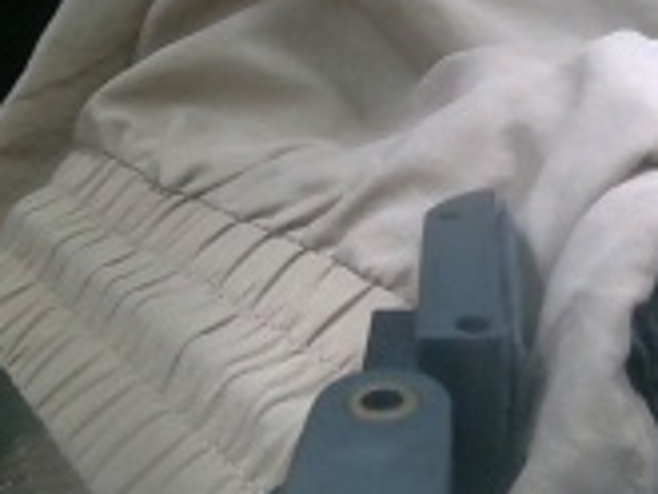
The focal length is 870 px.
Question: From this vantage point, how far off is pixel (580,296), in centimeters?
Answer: The camera is 8.3 centimeters from pixel (580,296).

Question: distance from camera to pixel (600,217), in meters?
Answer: The depth is 0.089 meters.

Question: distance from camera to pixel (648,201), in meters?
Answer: About 0.086 meters.

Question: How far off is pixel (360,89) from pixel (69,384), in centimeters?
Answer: The distance is about 8.5 centimeters.

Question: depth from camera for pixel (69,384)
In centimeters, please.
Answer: It's roughly 18.2 centimeters from the lens.

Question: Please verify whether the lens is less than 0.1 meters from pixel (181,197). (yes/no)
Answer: No.

